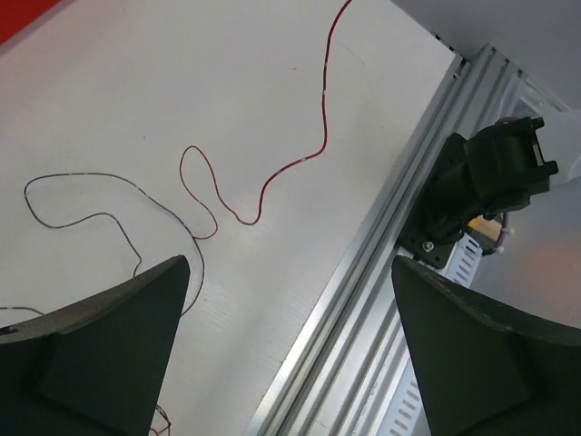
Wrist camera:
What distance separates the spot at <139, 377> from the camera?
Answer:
Around 10.3 cm.
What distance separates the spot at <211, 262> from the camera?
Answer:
Around 37.5 cm.
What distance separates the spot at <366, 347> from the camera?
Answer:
Around 39.6 cm.
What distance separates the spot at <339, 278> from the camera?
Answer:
Around 40.9 cm.
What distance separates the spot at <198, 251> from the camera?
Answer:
Around 37.3 cm.
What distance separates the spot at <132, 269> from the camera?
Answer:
Around 35.3 cm.
